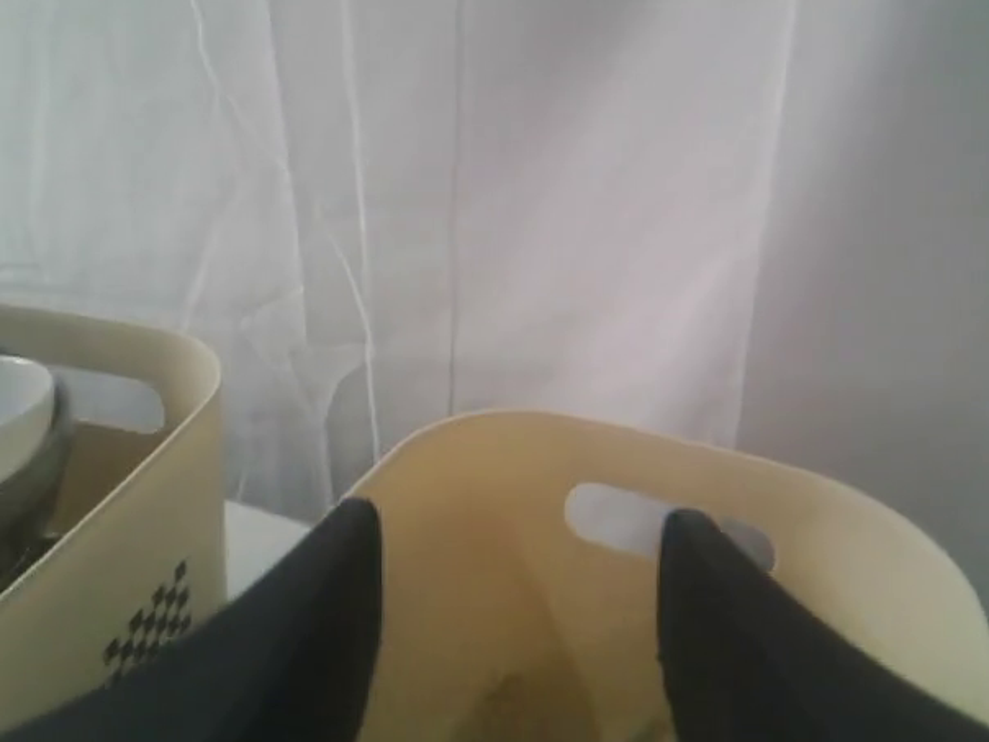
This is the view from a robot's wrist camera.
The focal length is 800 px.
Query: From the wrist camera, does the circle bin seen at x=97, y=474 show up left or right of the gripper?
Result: left
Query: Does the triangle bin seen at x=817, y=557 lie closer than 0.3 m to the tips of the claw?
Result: yes
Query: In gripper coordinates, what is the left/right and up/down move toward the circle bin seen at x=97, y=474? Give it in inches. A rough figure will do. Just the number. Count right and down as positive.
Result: [-7, 4]
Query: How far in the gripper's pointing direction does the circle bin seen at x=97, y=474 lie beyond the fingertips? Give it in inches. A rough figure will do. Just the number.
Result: 8
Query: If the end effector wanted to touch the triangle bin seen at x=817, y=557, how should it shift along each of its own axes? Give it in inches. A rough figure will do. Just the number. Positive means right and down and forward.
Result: [4, 4, 5]
